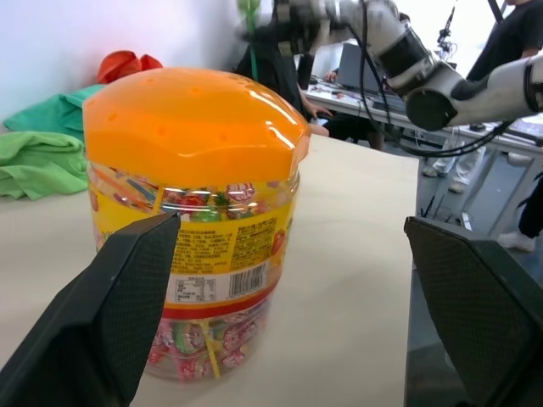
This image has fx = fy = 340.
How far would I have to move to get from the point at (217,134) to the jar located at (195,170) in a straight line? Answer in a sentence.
The distance is about 2.0 cm.

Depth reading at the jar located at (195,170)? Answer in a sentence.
I'd estimate 15.3 cm.

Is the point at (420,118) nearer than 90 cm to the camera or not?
Yes

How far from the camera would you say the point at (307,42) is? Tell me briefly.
38.8 cm.

